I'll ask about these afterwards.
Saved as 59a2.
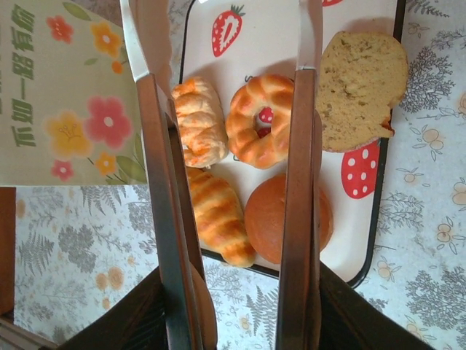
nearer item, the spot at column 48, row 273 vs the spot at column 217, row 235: spot at column 217, row 235
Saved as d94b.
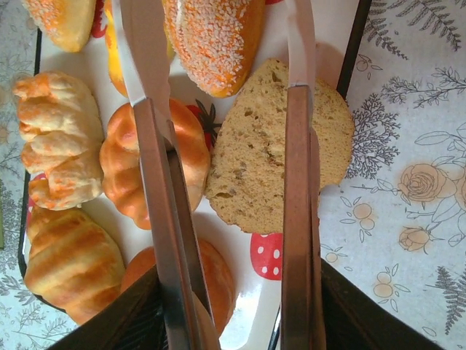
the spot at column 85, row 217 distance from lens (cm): 25.4
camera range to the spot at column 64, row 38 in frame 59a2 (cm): 30.8
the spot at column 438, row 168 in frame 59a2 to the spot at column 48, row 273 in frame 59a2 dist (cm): 70.2
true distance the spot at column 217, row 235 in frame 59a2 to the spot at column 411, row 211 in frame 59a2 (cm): 19.4
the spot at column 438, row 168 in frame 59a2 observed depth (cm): 25.3
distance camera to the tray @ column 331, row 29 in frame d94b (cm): 19.7
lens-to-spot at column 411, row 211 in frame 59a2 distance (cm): 26.3
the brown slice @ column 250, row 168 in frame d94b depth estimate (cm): 19.3
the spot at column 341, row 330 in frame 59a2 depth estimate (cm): 7.0
